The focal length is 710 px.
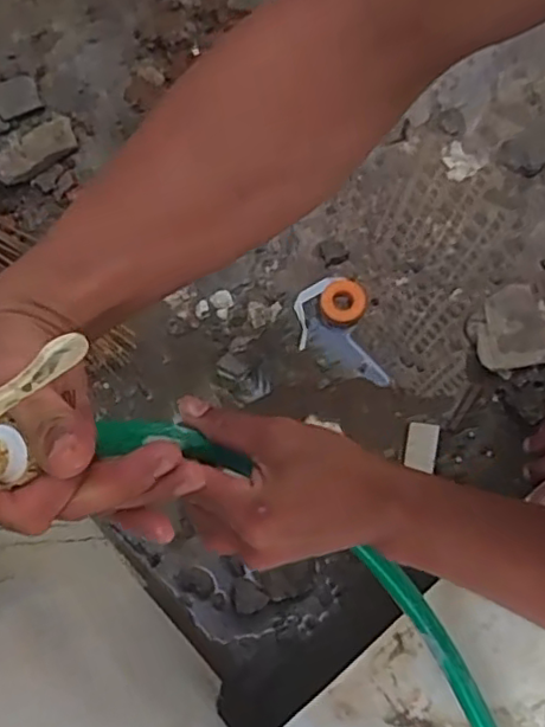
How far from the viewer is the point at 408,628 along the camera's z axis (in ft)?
1.882

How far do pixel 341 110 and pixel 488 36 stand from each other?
0.072 m

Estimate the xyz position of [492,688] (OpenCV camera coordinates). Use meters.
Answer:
(0.179, 0.266, 0.565)

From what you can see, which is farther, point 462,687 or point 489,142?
point 489,142

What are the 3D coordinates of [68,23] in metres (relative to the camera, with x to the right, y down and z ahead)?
(-0.255, -0.417, 0.914)

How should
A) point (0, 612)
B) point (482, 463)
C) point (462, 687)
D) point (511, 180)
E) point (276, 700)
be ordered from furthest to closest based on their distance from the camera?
point (511, 180) → point (482, 463) → point (276, 700) → point (462, 687) → point (0, 612)

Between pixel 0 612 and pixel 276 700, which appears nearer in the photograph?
pixel 0 612

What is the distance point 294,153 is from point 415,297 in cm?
52.2

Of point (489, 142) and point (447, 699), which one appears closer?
point (447, 699)

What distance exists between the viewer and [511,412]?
32.40 inches

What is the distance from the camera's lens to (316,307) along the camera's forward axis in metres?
0.867

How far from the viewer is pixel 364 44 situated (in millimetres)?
357

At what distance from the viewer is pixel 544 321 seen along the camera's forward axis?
857mm

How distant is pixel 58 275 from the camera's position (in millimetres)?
356

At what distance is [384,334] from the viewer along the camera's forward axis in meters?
0.858

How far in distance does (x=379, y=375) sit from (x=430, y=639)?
0.383m

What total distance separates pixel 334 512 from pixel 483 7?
0.812 feet

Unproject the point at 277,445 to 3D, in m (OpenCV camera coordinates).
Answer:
(0.003, 0.047, 0.395)

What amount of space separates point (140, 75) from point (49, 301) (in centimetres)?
64.1

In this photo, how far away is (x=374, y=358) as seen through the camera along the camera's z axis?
852 mm

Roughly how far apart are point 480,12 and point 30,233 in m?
0.652

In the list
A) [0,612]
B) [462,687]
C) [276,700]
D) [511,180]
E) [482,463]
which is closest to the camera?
[0,612]

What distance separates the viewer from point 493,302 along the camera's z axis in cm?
84.9
